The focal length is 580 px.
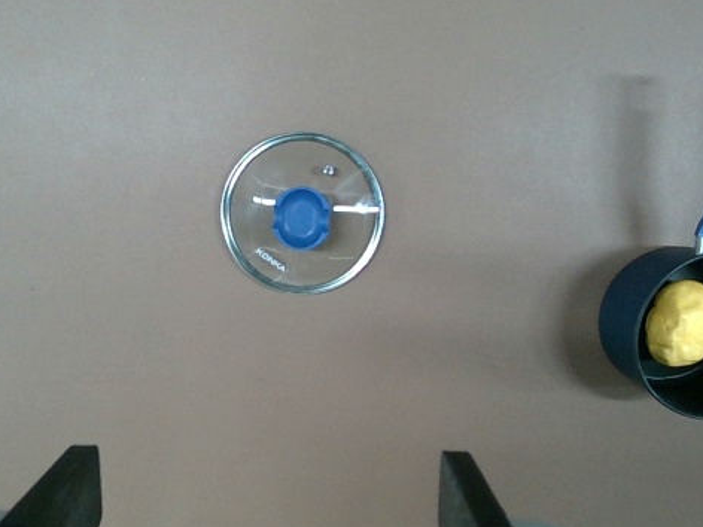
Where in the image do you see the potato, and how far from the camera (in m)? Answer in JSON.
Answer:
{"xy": [682, 323], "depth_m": 0.603}

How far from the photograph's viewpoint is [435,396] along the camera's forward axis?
663 millimetres

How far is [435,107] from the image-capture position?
24.18 inches

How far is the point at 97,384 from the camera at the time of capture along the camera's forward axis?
2.063 ft

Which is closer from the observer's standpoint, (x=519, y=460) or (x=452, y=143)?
(x=452, y=143)

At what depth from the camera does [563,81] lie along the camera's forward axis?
62.1cm

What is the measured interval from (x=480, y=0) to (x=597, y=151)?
20.1 cm

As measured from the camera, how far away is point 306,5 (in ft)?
1.928

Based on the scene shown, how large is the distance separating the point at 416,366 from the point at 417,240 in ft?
0.469

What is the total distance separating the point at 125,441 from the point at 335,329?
10.78 inches

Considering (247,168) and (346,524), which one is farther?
(346,524)

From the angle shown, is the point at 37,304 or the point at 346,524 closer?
the point at 37,304

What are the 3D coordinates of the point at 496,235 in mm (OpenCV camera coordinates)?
(156, -30, 640)

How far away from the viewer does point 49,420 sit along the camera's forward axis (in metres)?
0.631

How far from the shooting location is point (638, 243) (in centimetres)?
65.4

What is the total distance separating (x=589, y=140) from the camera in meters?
0.633

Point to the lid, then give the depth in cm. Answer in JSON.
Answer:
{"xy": [303, 213], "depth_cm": 56.5}

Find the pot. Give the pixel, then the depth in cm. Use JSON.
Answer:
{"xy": [623, 334], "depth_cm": 61.6}

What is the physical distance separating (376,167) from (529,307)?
0.231 m

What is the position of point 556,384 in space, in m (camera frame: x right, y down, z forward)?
(0.231, 0.138, 0.672)
